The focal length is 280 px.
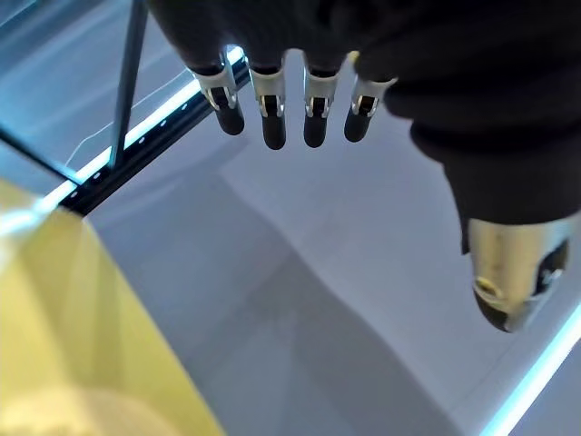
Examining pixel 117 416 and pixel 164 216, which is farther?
pixel 164 216

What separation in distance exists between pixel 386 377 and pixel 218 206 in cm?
50.2

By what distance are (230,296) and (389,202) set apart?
0.402 meters

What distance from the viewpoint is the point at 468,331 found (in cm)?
53.0

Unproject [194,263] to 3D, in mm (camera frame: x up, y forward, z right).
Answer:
(-66, 621, -223)

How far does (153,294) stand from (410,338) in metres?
0.530

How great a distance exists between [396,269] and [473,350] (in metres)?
0.195

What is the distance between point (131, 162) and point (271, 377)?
0.555 meters

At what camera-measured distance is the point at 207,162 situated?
0.690 meters

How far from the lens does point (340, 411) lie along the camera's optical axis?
530 mm

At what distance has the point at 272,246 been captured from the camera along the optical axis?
2.040 ft

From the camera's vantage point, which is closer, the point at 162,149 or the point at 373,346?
the point at 373,346

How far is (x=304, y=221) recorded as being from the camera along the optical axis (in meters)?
0.628

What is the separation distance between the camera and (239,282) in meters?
0.606

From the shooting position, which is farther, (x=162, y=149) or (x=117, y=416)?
(x=162, y=149)

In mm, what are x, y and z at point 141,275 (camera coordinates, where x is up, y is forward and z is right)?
(-91, 617, -338)

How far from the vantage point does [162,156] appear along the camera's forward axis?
2.305ft

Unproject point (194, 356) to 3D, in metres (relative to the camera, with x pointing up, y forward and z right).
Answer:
(-0.245, 0.565, -0.203)

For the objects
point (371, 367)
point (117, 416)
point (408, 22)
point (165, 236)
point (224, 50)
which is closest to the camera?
point (408, 22)

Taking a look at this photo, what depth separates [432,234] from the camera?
593 millimetres

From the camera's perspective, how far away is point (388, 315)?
55.7cm

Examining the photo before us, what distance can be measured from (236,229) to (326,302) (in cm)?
25.8

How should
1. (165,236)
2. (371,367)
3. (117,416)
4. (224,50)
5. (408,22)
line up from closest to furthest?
(408,22) < (224,50) < (117,416) < (371,367) < (165,236)
